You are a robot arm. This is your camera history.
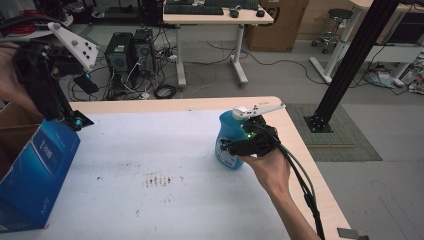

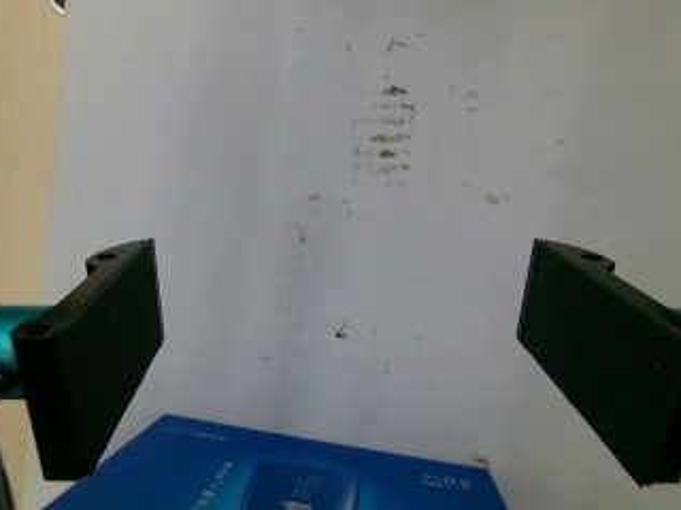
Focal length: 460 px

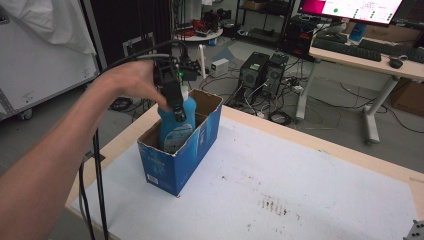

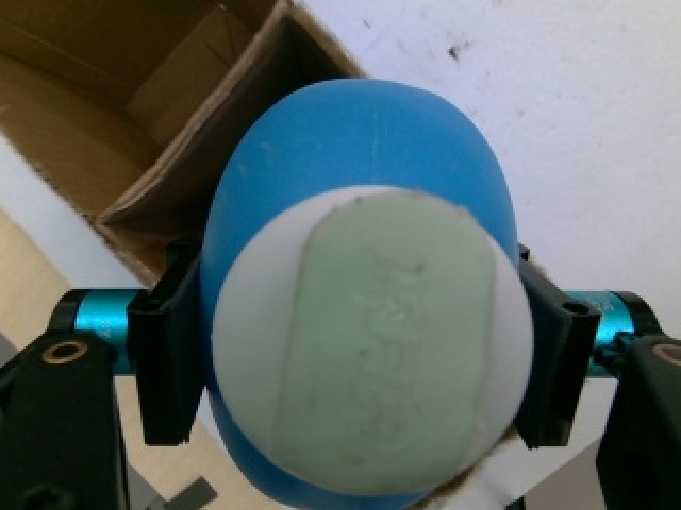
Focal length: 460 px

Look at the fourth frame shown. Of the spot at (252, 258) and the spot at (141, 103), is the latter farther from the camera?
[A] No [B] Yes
[B] Yes
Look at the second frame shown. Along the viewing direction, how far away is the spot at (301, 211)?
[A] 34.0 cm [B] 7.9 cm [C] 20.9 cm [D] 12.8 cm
[A] 34.0 cm
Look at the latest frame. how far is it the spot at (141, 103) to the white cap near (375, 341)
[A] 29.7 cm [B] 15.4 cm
[A] 29.7 cm
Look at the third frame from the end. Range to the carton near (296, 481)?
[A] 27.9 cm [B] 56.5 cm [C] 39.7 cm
[A] 27.9 cm
